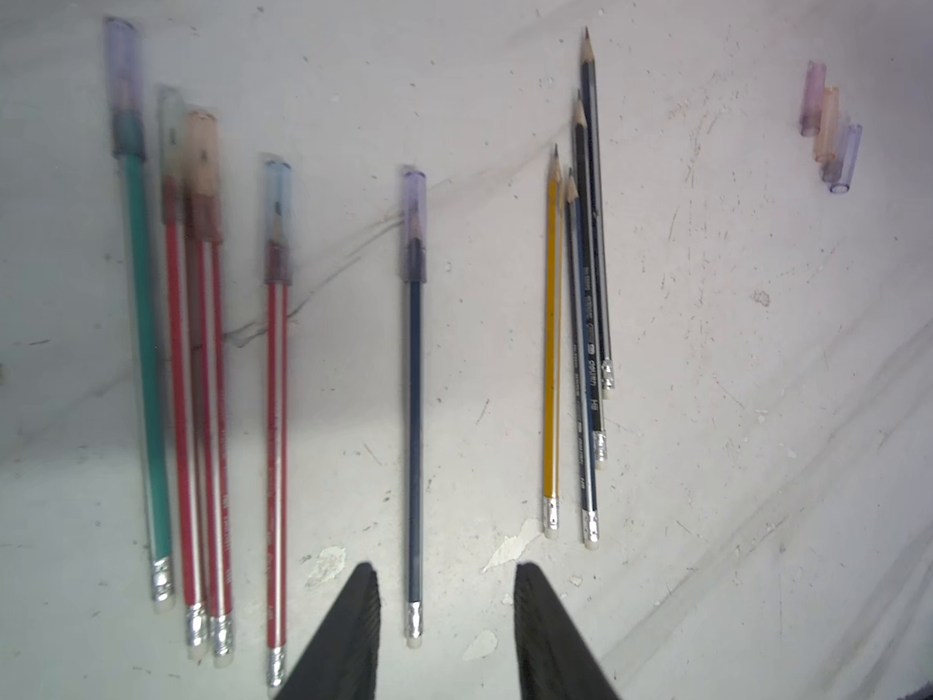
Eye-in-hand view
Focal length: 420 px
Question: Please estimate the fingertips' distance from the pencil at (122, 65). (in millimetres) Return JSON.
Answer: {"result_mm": 208}

